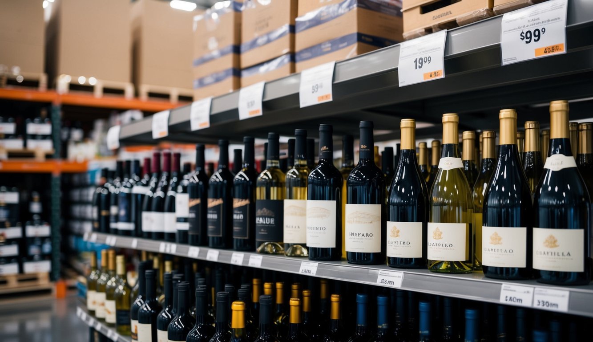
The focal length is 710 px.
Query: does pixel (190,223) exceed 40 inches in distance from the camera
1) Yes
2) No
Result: 1
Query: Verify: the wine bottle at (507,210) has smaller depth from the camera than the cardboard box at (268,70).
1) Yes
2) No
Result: 1
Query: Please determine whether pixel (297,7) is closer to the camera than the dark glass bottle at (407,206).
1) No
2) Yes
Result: 1
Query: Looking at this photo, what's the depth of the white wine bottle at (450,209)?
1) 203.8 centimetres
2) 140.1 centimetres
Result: 2
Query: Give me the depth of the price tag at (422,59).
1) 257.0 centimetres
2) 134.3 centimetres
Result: 2
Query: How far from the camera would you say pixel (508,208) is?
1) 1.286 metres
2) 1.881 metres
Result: 1
